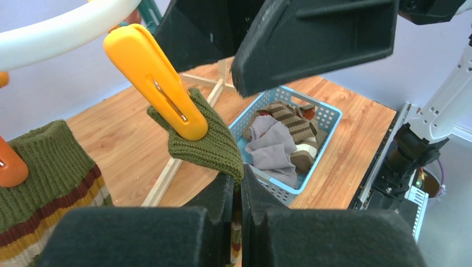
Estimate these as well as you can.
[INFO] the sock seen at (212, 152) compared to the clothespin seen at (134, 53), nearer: The clothespin.
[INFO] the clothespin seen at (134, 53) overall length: 5 cm.
